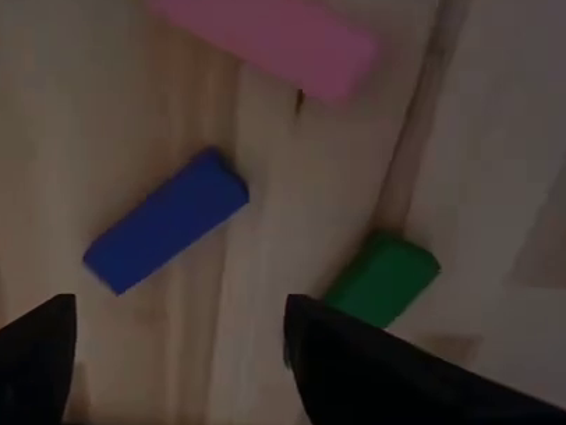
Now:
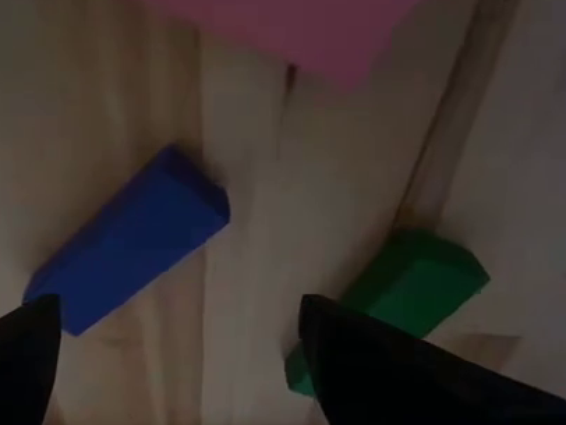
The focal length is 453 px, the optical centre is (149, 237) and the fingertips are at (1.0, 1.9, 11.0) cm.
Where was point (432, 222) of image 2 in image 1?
[400, 225]
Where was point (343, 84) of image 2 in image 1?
[333, 106]
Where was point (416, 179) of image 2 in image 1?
[386, 187]
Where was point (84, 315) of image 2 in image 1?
[125, 276]
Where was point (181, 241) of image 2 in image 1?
[208, 216]
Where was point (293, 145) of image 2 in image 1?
[299, 155]
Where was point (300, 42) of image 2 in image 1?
[305, 74]
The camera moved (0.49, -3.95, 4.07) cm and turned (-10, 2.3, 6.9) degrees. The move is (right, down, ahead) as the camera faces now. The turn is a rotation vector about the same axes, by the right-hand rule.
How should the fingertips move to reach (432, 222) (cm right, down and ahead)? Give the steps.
In image 1: (400, 225)
Lens distortion: small
Without the rotation = (400, 225) rotated by (10, -2.3, -6.9) degrees = (375, 117)
Shift in y = 117 − 222 = -105 px
Pixels from centre = 117 − 237 = -120 px
Depth = (focal length × move down − pixels from centre × move ahead) ÷ shift = (453 × (-3.95) − (-120) × 4.07) ÷ (-105) = (-1789.35 − (-488.4)) ÷ (-105) = -1300.95 ÷ (-105) = 12.4 cm
Right of the camera = (x − centre x) × depth ÷ focal length = (432 − 149) × 12.4 ÷ 453 = 7.7 cm
Down from the camera = (y − centre y) × depth ÷ focal length = (222 − 237) × 12.4 ÷ 453 = -0.4 cm
Offset = (right, down, depth) − fingertips = (7.7, -0.4, 12.4) − (1.0, 1.9, 11.0) = (6.7, -2.3, 1.4) cm
Would the fingertips close on that exact spot? no
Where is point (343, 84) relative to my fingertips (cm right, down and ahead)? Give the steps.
In image 1: (333, 106)
Lens distortion: small
Without the rotation = (333, 106) rotated by (10, -2.3, -6.9) degrees = (302, -4)
Shift in y = -4 − 84 = -88 px
Pixels from centre = -4 − 237 = -241 px
Depth = (focal length × move down − pixels from centre × move ahead) ÷ shift = (453 × (-3.95) − (-241) × 4.07) ÷ (-88) = (-1789.35 − (-980.87)) ÷ (-88) = -808.48 ÷ (-88) = 9.2 cm
Right of the camera = (x − centre x) × depth ÷ focal length = (343 − 149) × 9.2 ÷ 453 = 3.9 cm
Down from the camera = (y − centre y) × depth ÷ focal length = (84 − 237) × 9.2 ÷ 453 = -3.1 cm
Offset = (right, down, depth) − fingertips = (3.9, -3.1, 9.2) − (1.0, 1.9, 11.0) = (2.9, -5.0, -1.8) cm
Would the fingertips close on that exact spot? no
